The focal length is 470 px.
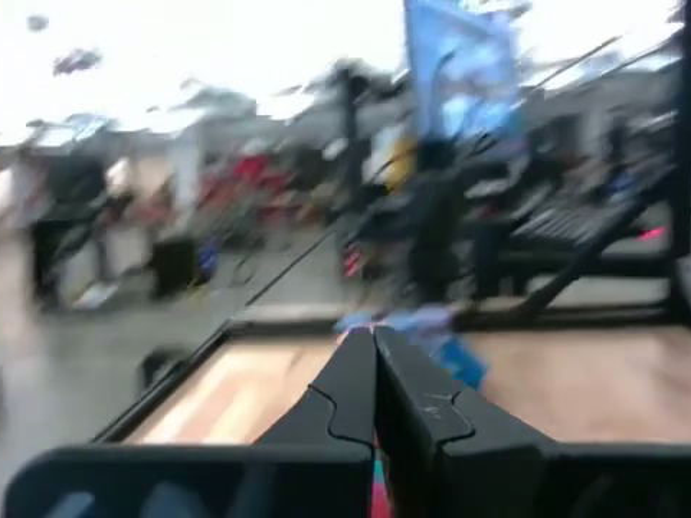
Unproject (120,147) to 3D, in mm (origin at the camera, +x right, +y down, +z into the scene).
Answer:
(-2296, -1135, 4650)

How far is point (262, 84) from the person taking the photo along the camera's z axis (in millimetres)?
4701

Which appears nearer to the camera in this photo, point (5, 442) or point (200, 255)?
point (5, 442)

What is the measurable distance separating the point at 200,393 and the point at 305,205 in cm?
455.8

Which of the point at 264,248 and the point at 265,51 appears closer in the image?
the point at 265,51

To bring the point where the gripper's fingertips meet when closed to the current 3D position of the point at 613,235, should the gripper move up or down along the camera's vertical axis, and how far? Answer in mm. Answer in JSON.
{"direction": "up", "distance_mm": 56}

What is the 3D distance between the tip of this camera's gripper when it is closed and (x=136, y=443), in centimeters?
49.4

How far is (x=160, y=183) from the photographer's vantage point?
4810 millimetres

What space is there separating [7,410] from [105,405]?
542 millimetres

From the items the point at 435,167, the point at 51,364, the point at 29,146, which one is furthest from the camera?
the point at 29,146

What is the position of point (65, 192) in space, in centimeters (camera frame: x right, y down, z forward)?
(-237.5, -56.7, 384.5)

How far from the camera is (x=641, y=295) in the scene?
80.5 centimetres

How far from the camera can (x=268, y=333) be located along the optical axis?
0.81 m

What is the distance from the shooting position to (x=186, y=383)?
0.65 m

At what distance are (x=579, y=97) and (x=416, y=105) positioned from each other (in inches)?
147.98

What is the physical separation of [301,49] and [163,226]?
2.31 metres

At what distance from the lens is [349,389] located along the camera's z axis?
0.236 ft

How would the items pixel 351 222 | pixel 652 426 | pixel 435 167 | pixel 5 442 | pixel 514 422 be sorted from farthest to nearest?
pixel 5 442 → pixel 351 222 → pixel 435 167 → pixel 652 426 → pixel 514 422

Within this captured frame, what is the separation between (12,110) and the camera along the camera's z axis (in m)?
4.37

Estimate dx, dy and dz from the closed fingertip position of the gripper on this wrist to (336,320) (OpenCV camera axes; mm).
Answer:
(-24, 87, 708)

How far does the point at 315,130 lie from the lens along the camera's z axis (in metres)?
4.87

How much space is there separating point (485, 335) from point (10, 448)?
227.0 cm

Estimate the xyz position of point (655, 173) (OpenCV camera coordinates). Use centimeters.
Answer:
(44.9, -12.4, 68.7)

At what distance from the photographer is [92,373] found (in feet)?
9.22

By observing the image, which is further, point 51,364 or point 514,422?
point 51,364

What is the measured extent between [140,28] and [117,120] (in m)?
0.91

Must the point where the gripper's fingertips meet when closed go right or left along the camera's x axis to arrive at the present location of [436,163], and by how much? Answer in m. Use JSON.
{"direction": "right", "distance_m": 0.110}
